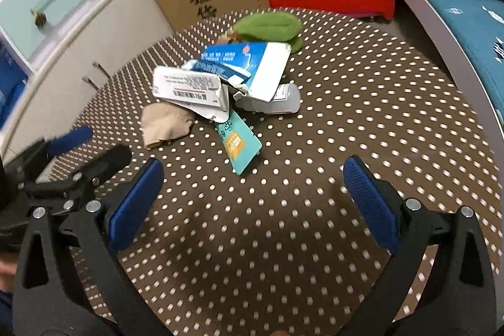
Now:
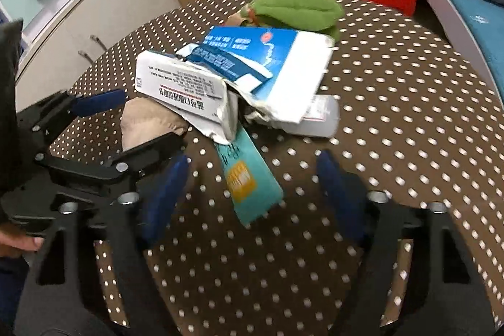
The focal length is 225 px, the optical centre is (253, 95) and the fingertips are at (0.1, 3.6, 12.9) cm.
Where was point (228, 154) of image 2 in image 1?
[225, 128]
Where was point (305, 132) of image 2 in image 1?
[276, 110]
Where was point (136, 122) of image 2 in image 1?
[154, 121]
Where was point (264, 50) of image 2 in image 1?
[245, 58]
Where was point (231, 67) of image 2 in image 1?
[223, 72]
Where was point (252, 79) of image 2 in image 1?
[238, 77]
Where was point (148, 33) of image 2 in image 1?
[153, 55]
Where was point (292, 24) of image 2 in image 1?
[263, 38]
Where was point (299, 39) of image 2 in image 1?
[268, 48]
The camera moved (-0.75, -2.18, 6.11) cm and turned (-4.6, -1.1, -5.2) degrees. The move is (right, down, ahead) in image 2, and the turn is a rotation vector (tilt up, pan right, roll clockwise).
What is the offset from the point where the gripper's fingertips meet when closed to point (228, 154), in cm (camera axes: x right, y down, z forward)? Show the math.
In image 1: (225, 128)
Lens distortion: small
Without the rotation = (225, 128) rotated by (4.6, 1.1, 5.2) degrees = (228, 107)
Parallax in y = 107 - 154 = -47 px
Pixels from centre = 107 - 95 = 12 px
Depth = (focal length * move down - pixels from centre * move ahead) / parallax = (225 * (-2.18) - 12 * 6.11) / (-47) = (-490.5 - 73.32) / (-47) = -563.82 / (-47) = 12.0 cm
Right of the camera = (x - centre x) * depth / focal length = (228 - 253) * 12.0 / 225 = -1.3 cm
Down from the camera = (y - centre y) * depth / focal length = (154 - 95) * 12.0 / 225 = 3.1 cm
Offset = (right, down, depth) - fingertips = (-1.3, 3.1, 12.0) - (0.1, 3.6, 12.9) = (-1.4, -0.5, -0.9) cm
Would the fingertips close on that exact spot? yes
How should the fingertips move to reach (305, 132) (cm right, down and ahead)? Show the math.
In image 1: (276, 110)
Lens distortion: small
Without the rotation = (276, 110) rotated by (4.6, 1.1, 5.2) degrees = (280, 94)
Parallax in y = 94 - 132 = -38 px
Pixels from centre = 94 - 95 = -1 px
Depth = (focal length * move down - pixels from centre * move ahead) / parallax = (225 * (-2.18) - (-1) * 6.11) / (-38) = (-490.5 - (-6.11)) / (-38) = -484.39 / (-38) = 12.7 cm
Right of the camera ~ 3.1 cm
Down from the camera ~ 2.2 cm
Offset = (right, down, depth) - fingertips = (3.1, 2.2, 12.7) - (0.1, 3.6, 12.9) = (3.0, -1.4, -0.2) cm
Would the fingertips close on that exact spot? maybe
